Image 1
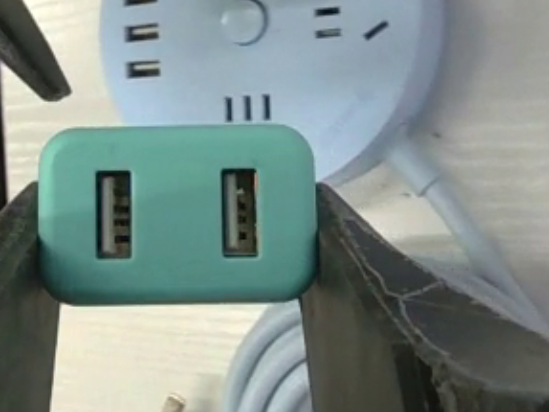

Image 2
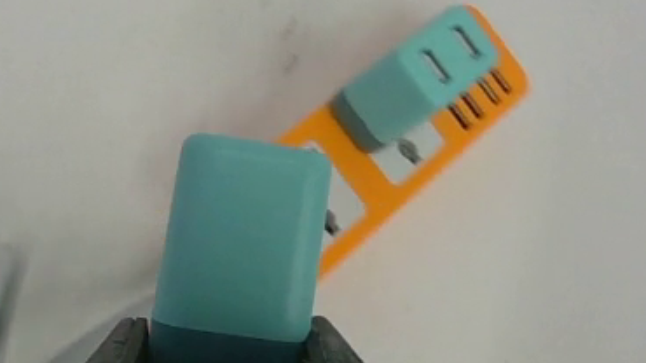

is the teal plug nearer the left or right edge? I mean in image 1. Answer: left
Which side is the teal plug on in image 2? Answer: right
